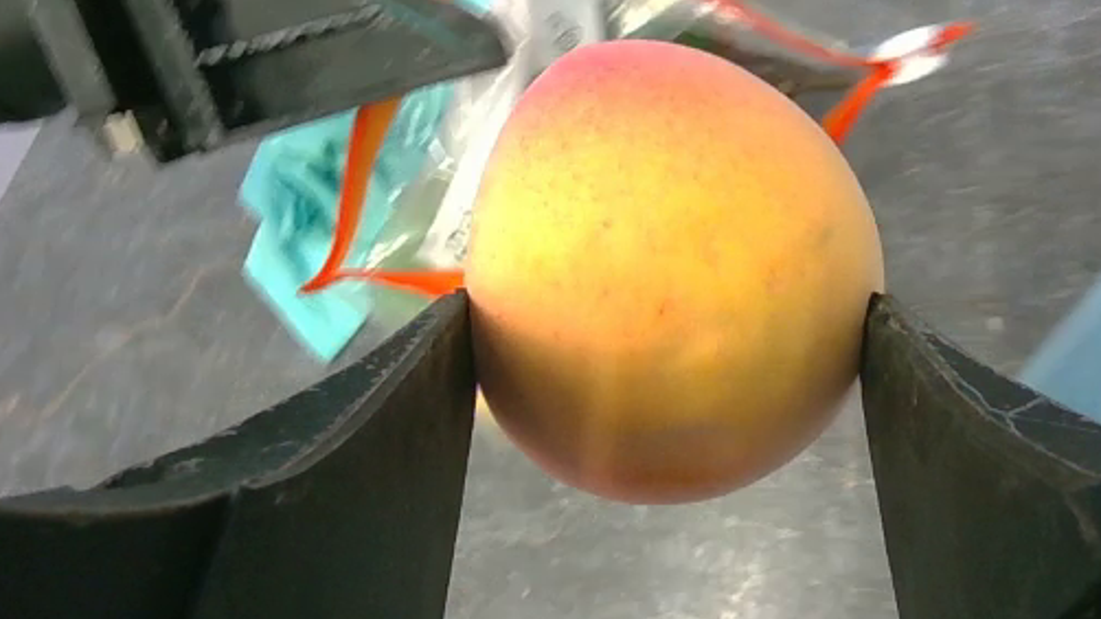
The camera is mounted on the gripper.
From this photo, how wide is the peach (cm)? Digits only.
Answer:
6.5
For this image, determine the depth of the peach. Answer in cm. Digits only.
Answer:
12.8
